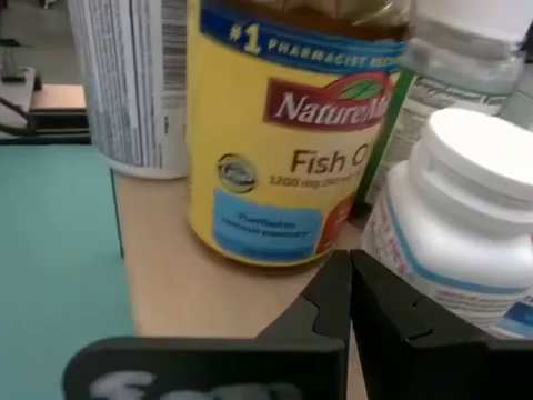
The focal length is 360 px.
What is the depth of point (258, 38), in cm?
9.1
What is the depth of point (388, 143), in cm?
15.3
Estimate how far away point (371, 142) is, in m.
0.12
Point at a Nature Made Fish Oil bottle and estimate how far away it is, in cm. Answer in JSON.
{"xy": [294, 66], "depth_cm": 9.4}
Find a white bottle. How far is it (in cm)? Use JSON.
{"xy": [468, 198], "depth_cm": 9.0}
